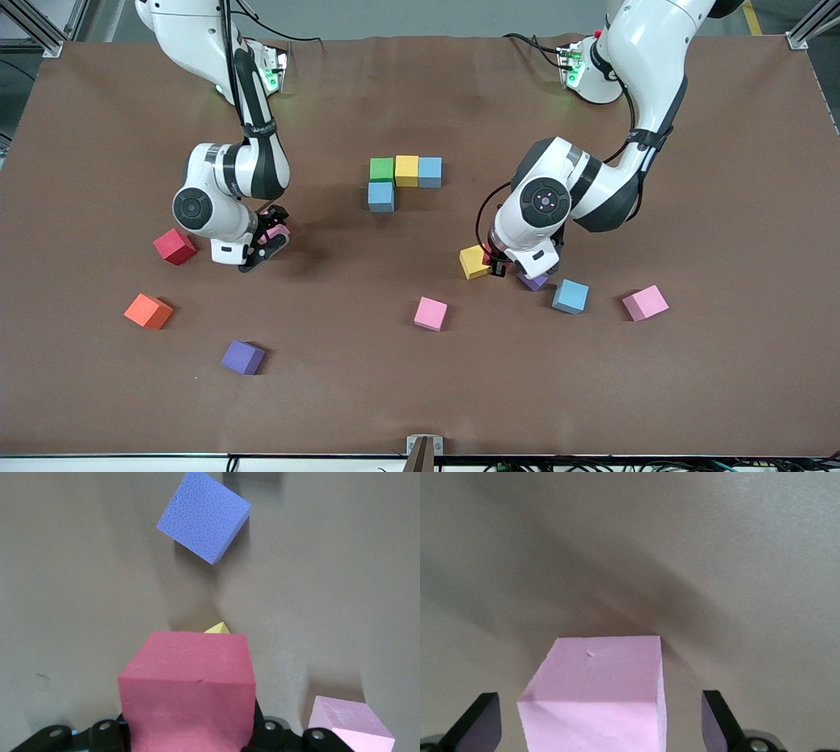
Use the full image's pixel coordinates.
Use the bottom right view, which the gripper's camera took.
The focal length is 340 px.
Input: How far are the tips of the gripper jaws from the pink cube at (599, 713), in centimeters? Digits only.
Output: 2.1
